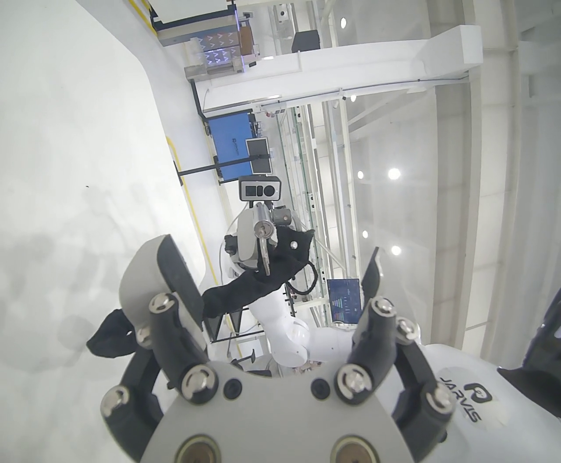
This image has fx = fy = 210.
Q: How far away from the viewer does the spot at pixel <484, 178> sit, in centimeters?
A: 341.4 cm, roughly.
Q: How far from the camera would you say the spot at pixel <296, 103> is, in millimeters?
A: 3779 mm or so.
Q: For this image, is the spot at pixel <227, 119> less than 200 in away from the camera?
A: Yes
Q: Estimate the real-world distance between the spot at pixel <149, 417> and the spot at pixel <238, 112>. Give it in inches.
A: ~178.5 in
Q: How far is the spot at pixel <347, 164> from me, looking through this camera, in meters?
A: About 4.809 m.
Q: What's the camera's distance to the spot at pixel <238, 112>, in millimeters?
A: Around 3825 mm.
